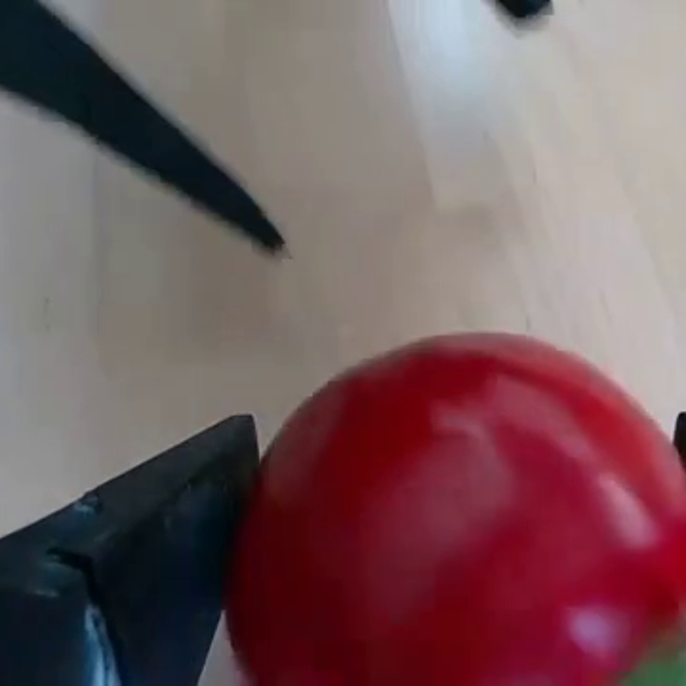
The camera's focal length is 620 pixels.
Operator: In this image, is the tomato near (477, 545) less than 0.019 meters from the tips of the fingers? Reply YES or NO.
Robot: NO.
